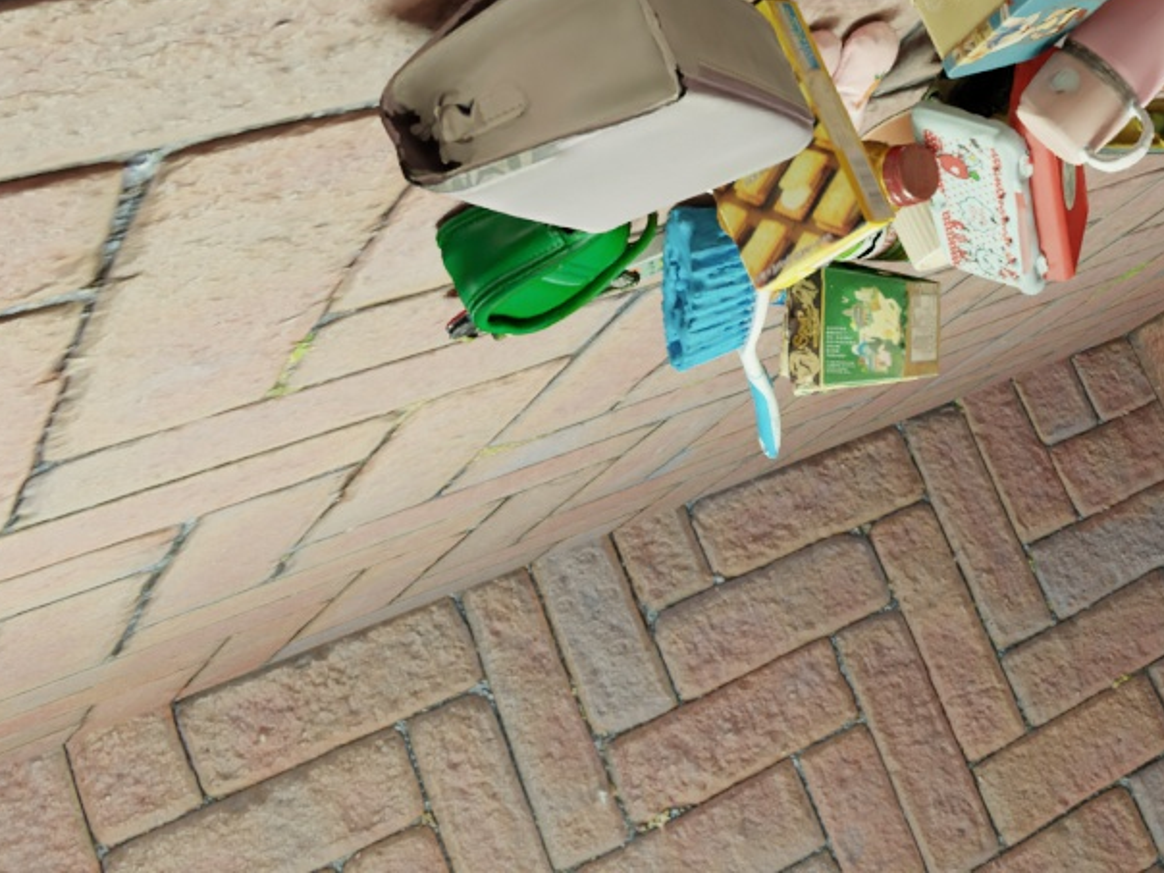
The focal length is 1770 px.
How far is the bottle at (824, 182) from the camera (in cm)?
120.1
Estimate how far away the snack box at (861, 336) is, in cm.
144.5
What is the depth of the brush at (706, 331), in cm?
139.4
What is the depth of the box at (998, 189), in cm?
121.0
